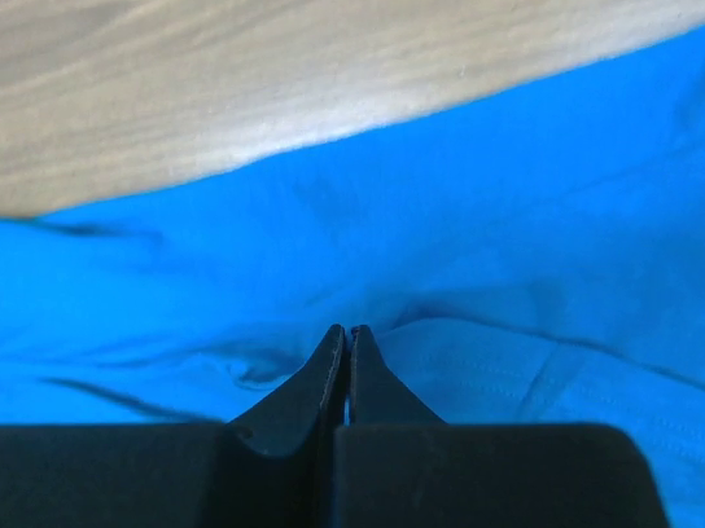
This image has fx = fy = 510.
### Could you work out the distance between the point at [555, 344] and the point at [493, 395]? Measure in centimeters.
2.9 cm

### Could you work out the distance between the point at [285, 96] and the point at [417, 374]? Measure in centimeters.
11.4 cm

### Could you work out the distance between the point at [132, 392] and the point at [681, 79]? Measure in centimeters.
24.9 cm

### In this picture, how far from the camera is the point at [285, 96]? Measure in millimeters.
187 mm

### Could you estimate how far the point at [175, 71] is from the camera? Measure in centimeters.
19.8 cm

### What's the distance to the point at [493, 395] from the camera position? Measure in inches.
7.2 in

